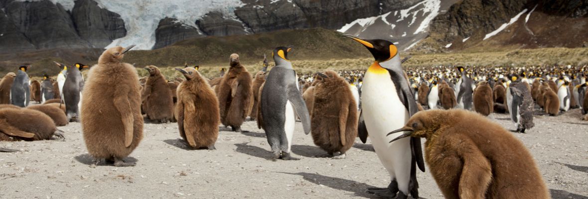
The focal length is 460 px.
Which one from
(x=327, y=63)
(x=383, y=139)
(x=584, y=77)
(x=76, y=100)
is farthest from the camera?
(x=327, y=63)

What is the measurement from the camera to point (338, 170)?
5.43 meters

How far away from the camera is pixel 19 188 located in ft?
12.8

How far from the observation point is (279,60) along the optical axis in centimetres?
619

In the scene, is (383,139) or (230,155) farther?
(230,155)

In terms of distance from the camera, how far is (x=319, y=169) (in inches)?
212

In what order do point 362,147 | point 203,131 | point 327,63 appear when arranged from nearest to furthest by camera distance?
point 203,131 < point 362,147 < point 327,63

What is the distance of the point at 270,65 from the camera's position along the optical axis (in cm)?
5500

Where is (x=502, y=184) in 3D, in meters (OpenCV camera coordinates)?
(1.22, 0.50, 2.68)

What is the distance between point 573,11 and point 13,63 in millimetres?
89105

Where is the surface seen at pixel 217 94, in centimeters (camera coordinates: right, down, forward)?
(-150, -10, 891)

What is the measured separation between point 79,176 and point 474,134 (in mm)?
3578

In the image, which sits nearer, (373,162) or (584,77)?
(373,162)

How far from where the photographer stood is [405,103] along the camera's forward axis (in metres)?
4.04

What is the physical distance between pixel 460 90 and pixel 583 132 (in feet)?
14.0

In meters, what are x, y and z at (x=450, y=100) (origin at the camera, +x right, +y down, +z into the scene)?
(4.82, 0.04, 14.05)

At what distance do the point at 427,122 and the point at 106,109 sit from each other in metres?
3.22

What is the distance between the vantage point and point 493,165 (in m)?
2.71

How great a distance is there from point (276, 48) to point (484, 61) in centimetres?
4351

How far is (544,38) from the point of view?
73000 millimetres

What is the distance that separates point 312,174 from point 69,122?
6.82m

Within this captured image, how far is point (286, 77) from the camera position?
6.02m

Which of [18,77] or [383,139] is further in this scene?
[18,77]
